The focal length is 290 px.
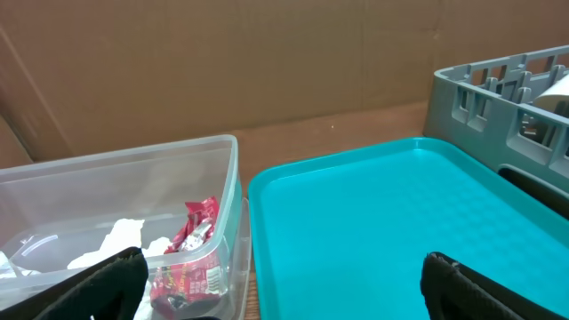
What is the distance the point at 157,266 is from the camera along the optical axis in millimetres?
196

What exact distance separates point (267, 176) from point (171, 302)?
0.223m

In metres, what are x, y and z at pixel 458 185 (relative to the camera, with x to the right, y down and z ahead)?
(0.218, 0.031, 0.361)

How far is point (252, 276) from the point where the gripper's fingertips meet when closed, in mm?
210

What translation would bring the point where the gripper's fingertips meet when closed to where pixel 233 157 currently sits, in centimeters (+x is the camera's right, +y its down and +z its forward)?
(-5.3, -3.7, 20.3)

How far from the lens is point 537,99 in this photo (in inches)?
13.17

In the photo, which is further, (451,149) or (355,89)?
(355,89)

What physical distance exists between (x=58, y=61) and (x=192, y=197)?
0.411 m

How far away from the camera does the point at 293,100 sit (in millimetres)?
601

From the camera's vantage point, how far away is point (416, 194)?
14.13 inches

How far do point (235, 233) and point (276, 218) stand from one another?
0.097 meters

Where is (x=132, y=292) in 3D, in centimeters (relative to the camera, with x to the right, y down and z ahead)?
(-4.7, 4.0, 8.7)

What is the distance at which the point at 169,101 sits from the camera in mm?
586

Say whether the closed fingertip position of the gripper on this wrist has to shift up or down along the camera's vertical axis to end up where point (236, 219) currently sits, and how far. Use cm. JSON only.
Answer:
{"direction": "down", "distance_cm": 2.3}

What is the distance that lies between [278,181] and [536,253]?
297mm

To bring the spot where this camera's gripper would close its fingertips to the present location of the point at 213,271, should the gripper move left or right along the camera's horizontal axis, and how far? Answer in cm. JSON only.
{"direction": "left", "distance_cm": 5.4}

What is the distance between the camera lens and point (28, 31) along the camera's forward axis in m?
0.506

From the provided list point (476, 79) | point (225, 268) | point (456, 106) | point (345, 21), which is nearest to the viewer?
point (225, 268)

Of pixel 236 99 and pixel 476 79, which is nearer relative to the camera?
pixel 476 79

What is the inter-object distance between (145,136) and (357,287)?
54.1cm

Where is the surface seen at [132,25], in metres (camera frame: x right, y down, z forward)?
(-0.274, -0.242, 0.511)

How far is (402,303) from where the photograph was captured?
244mm

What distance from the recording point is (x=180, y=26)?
0.516 m

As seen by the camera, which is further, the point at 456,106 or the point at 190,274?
the point at 456,106

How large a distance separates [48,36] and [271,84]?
16.09 inches

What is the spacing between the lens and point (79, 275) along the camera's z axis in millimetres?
71

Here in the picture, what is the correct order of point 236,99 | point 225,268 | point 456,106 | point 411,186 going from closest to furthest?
point 225,268 < point 411,186 < point 456,106 < point 236,99
